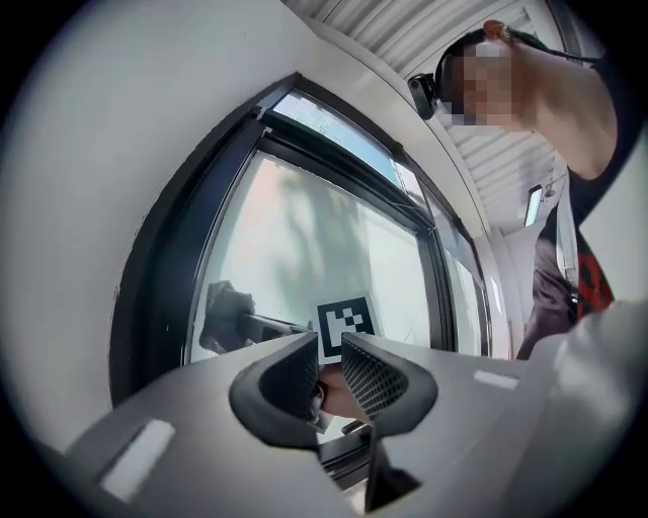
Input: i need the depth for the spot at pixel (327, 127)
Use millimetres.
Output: 708 millimetres
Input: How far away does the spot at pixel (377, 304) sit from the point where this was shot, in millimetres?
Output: 446 millimetres
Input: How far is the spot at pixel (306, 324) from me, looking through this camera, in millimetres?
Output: 313 millimetres
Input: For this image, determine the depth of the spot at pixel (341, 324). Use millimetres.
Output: 149 millimetres
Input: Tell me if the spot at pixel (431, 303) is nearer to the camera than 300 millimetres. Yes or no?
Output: no
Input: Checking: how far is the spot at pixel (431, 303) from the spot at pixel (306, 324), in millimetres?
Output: 609 millimetres
